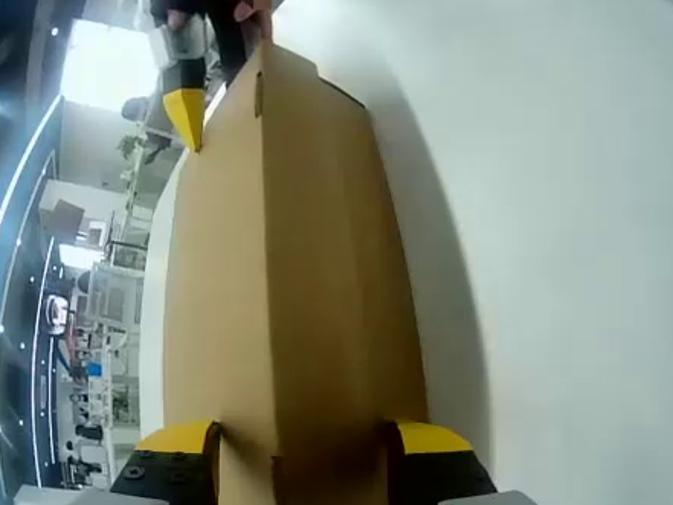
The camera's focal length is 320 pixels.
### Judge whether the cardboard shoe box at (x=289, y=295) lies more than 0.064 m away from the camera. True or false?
true

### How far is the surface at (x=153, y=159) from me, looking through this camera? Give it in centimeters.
Somewhere near 336.4 cm.

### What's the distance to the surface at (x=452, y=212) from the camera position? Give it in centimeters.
Approximately 16.1 cm.

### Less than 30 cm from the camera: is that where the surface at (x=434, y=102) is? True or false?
true

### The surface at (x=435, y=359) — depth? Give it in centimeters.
It's about 14.9 cm away.

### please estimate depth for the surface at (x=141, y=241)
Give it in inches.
The surface at (x=141, y=241) sits about 141.1 in away.

